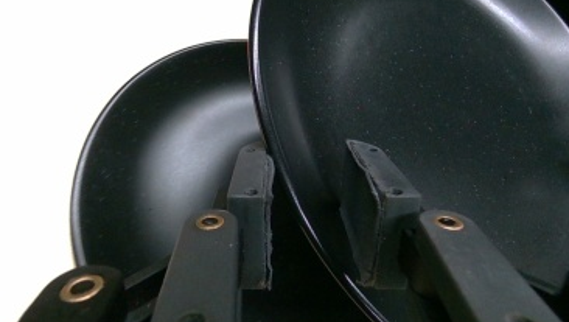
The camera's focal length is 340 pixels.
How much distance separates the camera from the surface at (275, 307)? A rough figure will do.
About 167 mm.
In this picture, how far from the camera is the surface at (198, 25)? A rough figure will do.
About 269 mm.
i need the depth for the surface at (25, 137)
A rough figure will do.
About 178 mm.
